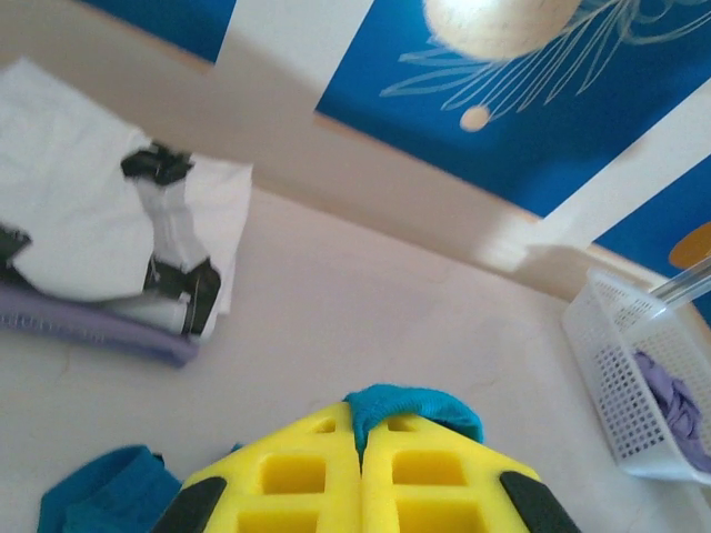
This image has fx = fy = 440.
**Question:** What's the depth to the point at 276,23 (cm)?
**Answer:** Looks like 46 centimetres.

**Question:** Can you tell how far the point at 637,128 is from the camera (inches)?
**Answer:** Roughly 23 inches from the viewpoint.

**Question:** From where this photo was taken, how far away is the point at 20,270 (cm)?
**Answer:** The point at 20,270 sits about 30 centimetres away.

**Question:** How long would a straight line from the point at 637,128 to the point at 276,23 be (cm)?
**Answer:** The distance is about 49 centimetres.

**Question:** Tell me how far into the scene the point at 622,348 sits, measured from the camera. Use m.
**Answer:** 0.64 metres from the camera.

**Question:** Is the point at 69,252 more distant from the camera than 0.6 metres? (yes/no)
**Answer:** No.

